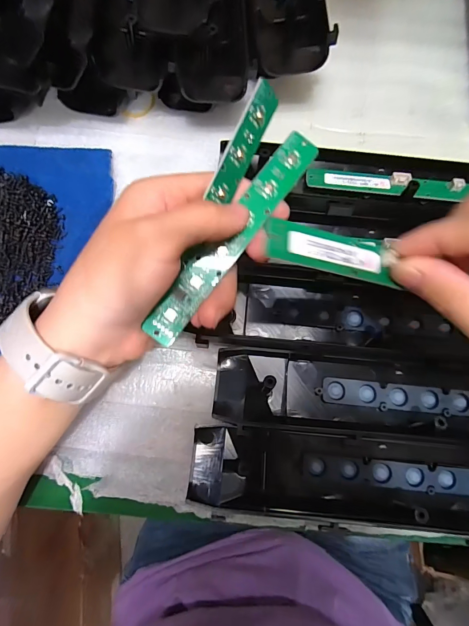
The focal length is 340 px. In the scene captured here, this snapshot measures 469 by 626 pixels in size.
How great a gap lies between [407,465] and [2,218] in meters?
0.33

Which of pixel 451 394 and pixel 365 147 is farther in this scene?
pixel 365 147

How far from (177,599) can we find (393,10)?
0.57 meters

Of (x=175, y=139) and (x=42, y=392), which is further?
(x=175, y=139)

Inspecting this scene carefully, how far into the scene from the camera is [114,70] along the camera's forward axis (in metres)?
0.26

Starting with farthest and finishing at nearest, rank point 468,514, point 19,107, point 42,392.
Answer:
1. point 19,107
2. point 468,514
3. point 42,392

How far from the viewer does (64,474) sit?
0.23 meters

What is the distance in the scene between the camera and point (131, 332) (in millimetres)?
168

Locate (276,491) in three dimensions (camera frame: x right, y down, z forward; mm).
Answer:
(27, 117, 225)

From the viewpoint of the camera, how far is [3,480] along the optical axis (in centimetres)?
17.8

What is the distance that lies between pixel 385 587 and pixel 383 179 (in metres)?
0.43

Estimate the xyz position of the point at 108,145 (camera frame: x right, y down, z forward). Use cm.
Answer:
(-10.0, -13.4, 27.2)

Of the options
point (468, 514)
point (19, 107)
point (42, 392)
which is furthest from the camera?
point (19, 107)

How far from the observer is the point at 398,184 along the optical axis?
257 mm

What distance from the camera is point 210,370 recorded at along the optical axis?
24.0cm

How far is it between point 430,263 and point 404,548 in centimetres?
39.7

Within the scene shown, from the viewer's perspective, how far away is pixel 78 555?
2.127 ft

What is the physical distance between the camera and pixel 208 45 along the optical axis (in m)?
0.24

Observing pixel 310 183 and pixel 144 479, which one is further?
pixel 310 183

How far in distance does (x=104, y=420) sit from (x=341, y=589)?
0.29 metres

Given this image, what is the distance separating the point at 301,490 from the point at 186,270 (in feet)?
0.54

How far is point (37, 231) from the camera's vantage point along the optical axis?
25.1cm

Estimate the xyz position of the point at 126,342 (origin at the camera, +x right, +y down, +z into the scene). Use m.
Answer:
(-0.054, 0.014, 0.169)
